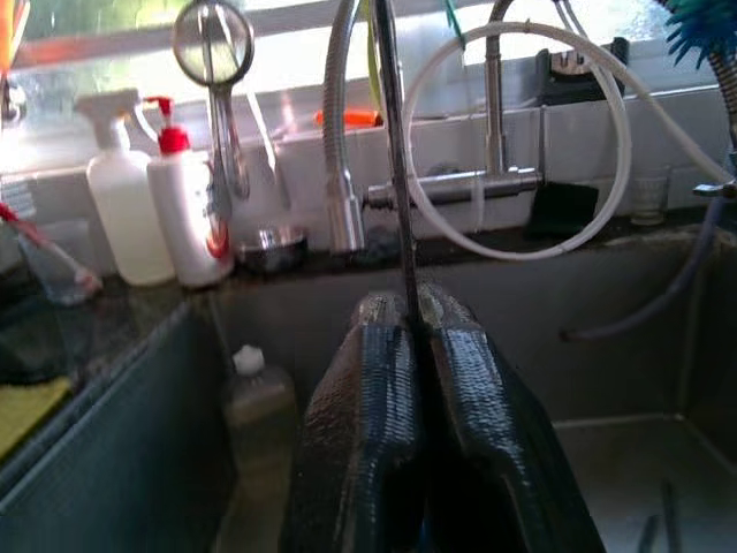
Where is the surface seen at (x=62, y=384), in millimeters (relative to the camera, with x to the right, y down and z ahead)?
(-209, 72, 309)

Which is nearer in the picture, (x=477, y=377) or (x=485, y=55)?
(x=477, y=377)

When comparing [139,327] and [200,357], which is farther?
[200,357]

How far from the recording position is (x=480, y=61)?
45.6 cm

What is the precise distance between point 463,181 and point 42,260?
0.444 meters

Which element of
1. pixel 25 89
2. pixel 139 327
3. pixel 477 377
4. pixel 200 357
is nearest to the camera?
pixel 477 377

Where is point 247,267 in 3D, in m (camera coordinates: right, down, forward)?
(-0.136, -0.011, 0.504)

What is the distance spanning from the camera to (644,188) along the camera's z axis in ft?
1.547

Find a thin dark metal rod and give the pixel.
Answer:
(396, 173)

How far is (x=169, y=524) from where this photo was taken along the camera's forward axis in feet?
1.192

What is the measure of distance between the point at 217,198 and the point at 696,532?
1.814 ft

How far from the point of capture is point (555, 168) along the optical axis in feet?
1.642

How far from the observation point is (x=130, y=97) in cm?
45.7

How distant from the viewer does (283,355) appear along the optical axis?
0.512m

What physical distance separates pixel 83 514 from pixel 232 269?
26.9 cm

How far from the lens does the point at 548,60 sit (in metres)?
0.504

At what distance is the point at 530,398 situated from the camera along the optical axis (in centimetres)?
6.3

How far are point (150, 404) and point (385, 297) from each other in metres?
0.338
